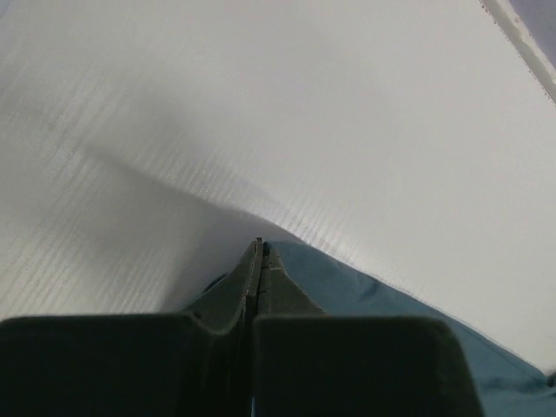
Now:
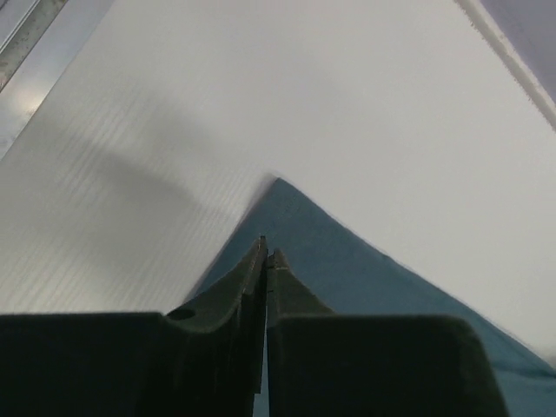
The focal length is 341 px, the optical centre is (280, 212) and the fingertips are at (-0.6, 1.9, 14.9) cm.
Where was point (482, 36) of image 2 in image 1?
[494, 19]
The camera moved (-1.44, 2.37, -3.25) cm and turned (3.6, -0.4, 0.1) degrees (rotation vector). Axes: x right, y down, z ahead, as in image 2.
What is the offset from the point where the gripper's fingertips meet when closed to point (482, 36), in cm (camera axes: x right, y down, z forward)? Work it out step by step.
In image 1: (494, 19)
Lens distortion: small
Without the rotation = (494, 19) rotated by (-3.6, 0.4, -0.1) degrees = (490, 45)
Disparity in y = 45 - 36 = 9 px, too small to triangulate
Estimated depth ≈ 26.5 cm
Right of the camera ≈ 15.9 cm
Down from the camera ≈ -13.9 cm
Offset = (right, down, depth) - fingertips = (15.9, -13.9, 26.5) - (-0.6, 1.9, 14.9) = (16.5, -15.8, 11.6) cm
Between the fingers? no
